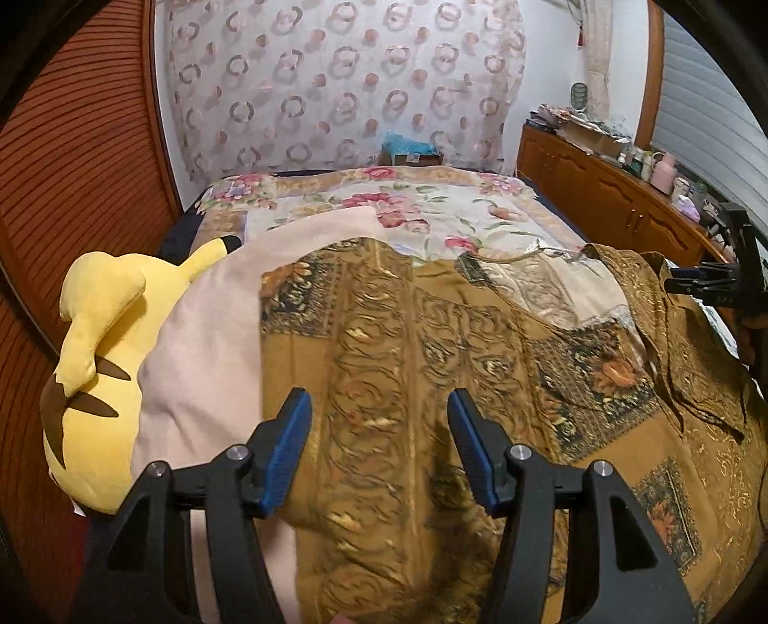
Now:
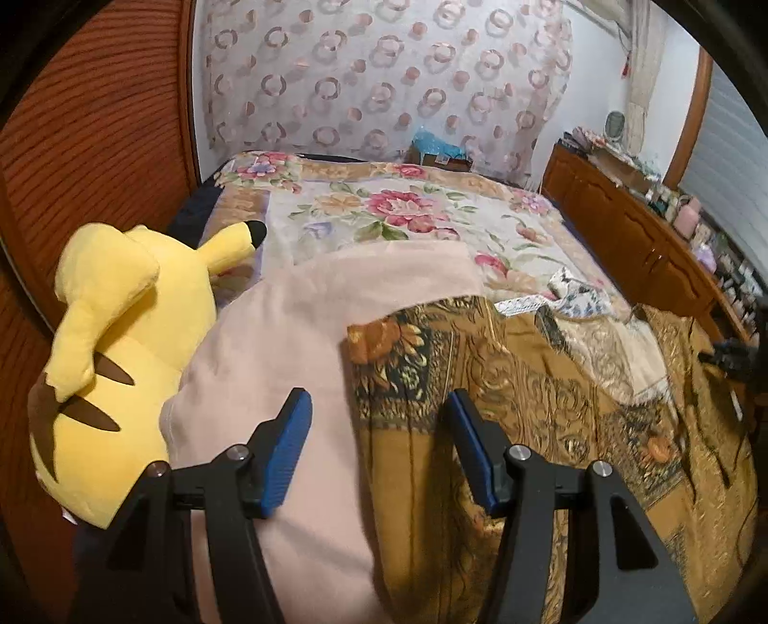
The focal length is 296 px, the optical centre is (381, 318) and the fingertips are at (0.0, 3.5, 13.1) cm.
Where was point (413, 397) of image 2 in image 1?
[296, 309]
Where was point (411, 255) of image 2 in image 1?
[320, 220]
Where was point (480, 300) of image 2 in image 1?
[368, 240]
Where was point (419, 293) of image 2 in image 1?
[318, 245]
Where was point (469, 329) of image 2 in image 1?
[353, 260]
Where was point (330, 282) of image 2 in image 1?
[255, 250]
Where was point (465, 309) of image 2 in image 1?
[351, 247]
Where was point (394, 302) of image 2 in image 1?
[297, 255]
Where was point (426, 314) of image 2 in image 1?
[317, 255]
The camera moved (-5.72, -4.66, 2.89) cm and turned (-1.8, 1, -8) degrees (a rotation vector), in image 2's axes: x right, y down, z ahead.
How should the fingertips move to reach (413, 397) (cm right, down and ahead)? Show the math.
In image 1: (296, 309)
Lens distortion: small
Without the rotation = (296, 309) rotated by (1.8, -1, 8) degrees = (293, 287)
Disparity in x = 293 - 413 = -120 px
Pixels from centre = 293 - 381 = -88 px
Depth = (focal length * move right - pixels from centre * move ahead) / disparity = (296 * (-5.72) - (-88) * 2.89) / (-120) = (-1693.12 - (-254.32)) / (-120) = -1438.8 / (-120) = 12.0 cm
Right of the camera = (x - centre x) * depth / focal length = (413 - 381) * 12.0 / 296 = 1.3 cm
Down from the camera = (y - centre y) * depth / focal length = (397 - 318) * 12.0 / 296 = 3.2 cm
From the fingertips = (right, down, depth) - fingertips = (1.3, 3.2, 12.0) - (0.0, 3.5, 13.1) = (1.3, -0.3, -1.1) cm
If I closed now, would that point be between the fingertips? yes
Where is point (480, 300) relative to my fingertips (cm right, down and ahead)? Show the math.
In image 1: (368, 240)
Lens distortion: small
Without the rotation = (368, 240) rotated by (1.8, -1, 8) degrees = (374, 229)
Disparity in x = 374 - 480 = -106 px
Pixels from centre = 374 - 381 = -7 px
Depth = (focal length * move right - pixels from centre * move ahead) / disparity = (296 * (-5.72) - (-7) * 2.89) / (-106) = (-1693.12 - (-20.23)) / (-106) = -1672.89 / (-106) = 15.8 cm
Right of the camera ≈ 5.5 cm
Down from the camera ≈ -1.0 cm
From the fingertips = (right, down, depth) - fingertips = (5.5, -1.0, 15.8) - (0.0, 3.5, 13.1) = (5.5, -4.5, 2.7) cm
If I closed now, would that point be between the fingertips? no
